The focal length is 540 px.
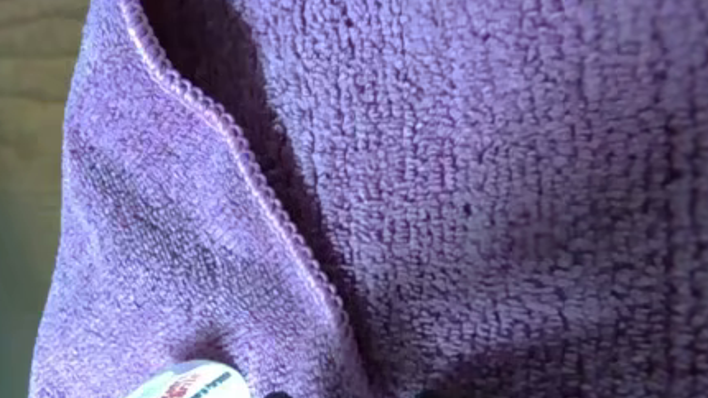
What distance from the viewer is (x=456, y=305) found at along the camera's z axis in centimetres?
9.3

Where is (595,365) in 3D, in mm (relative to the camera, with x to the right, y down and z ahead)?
(37, 25, 80)

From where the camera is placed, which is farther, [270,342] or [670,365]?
[270,342]

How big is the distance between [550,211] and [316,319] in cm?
4.8

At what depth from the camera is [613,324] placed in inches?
3.06

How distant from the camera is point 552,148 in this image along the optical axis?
0.08m

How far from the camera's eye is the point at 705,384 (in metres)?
0.07

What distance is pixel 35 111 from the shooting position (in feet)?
0.61

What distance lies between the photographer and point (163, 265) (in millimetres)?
124

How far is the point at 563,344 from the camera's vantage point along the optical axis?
8.3cm

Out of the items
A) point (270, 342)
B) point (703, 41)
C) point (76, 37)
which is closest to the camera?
point (703, 41)

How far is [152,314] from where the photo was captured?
5.12 inches

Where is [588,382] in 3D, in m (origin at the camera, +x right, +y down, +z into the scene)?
(0.036, 0.028, 0.080)

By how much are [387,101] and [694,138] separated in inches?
1.93

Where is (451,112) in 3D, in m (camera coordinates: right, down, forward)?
(0.017, -0.015, 0.093)

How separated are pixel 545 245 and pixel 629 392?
25 mm

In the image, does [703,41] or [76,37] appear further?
[76,37]

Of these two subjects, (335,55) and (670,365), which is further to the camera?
(335,55)

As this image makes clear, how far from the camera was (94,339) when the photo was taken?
0.14 metres

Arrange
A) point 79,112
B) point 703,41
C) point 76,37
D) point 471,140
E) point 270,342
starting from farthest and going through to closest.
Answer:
point 76,37
point 79,112
point 270,342
point 471,140
point 703,41

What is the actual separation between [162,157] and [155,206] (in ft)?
0.04

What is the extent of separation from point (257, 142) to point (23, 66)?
121mm
